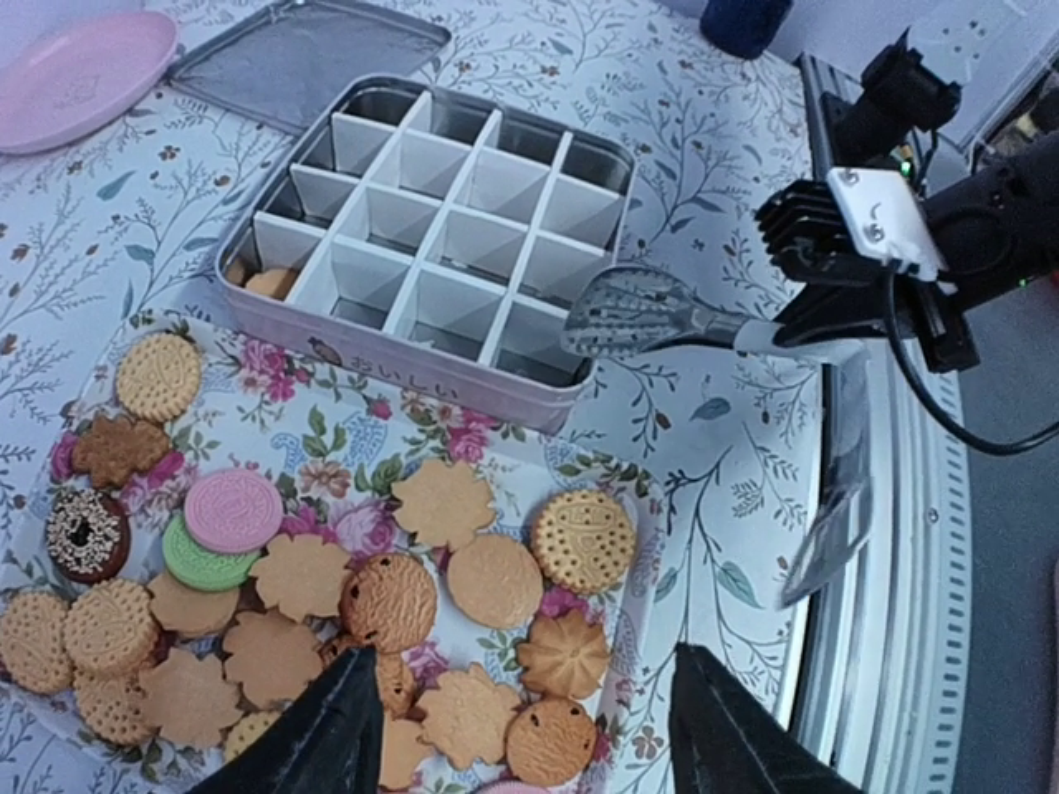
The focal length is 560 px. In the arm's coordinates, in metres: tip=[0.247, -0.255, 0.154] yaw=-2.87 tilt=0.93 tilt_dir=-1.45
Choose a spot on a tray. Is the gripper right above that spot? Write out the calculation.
Tray: pixel (442, 219)
Spot straight below the gripper: (459, 661)
Error right in the picture ≈ -0.021 m
Error up in the picture ≈ 0.197 m
Picture right, in the arm's axes = (cos(yaw), sin(yaw)) = (cos(-2.87), sin(-2.87)) = (-0.963, -0.268)
Picture up, in the arm's axes = (-sin(yaw), cos(yaw)) = (0.268, -0.963)
Move = error right × picture right + error up × picture up = -0.021 × (-0.963, -0.268) + 0.197 × (0.268, -0.963) = (0.073, -0.184) m
Goal = tip + move = (0.247, -0.255) + (0.073, -0.184) = (0.320, -0.439) m
Distance to move = √(0.073² + (-0.184)²) = 0.198 m
Lined up (within 0.02 m)? 0.198 ≥ 0.02, so no
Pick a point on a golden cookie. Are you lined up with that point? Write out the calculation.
Golden cookie: pixel (469, 710)
Spot straight below the gripper: (459, 661)
Error right in the picture ≈ 0.004 m
Error up in the picture ≈ -0.021 m
Picture right, in the arm's axes = (cos(yaw), sin(yaw)) = (cos(-2.87), sin(-2.87)) = (-0.963, -0.268)
Picture up, in the arm's axes = (-sin(yaw), cos(yaw)) = (0.268, -0.963)
Move = error right × picture right + error up × picture up = 0.004 × (-0.963, -0.268) + (-0.021) × (0.268, -0.963) = (-0.009, 0.019) m
Goal = tip + move = (0.247, -0.255) + (-0.009, 0.019) = (0.238, -0.236) m
Distance to move = √((-0.009)² + 0.019²) = 0.021 m
Lined up (within 0.02 m)? 0.021 ≥ 0.02, so no
